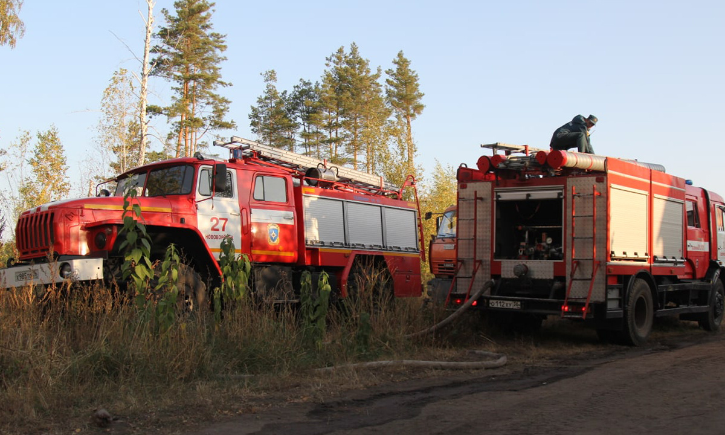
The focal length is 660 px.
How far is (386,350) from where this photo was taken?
9133 mm

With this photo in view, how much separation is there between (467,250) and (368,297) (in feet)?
7.85

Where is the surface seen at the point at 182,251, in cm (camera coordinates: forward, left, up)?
(949, 261, -49)

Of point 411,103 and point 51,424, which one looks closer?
point 51,424

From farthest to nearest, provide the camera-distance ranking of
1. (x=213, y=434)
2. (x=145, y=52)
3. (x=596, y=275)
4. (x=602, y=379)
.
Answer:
(x=145, y=52)
(x=596, y=275)
(x=602, y=379)
(x=213, y=434)

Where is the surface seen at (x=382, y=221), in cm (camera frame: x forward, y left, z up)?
(1424, -44, -9)

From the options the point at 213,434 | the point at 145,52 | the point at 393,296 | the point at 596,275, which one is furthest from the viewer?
the point at 145,52

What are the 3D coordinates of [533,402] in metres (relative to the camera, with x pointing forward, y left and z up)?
(6.54, -1.70, -1.84)

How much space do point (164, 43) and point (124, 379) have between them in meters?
20.8

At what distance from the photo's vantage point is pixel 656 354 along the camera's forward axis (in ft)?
32.9

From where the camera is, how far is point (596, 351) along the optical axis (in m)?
10.6

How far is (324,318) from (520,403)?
10.8 feet

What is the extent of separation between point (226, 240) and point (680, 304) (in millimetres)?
9137

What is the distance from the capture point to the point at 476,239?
11.5 meters

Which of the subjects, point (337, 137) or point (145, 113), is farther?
point (337, 137)

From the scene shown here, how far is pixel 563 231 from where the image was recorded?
10.7 meters

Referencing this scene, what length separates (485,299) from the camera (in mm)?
10984

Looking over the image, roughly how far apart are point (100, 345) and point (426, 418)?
3.52 m

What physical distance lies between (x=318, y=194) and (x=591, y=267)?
5.15 m

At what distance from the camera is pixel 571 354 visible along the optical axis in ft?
33.3

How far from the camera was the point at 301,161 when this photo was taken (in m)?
13.2

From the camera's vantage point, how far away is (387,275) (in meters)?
13.9

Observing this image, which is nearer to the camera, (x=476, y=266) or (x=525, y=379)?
(x=525, y=379)
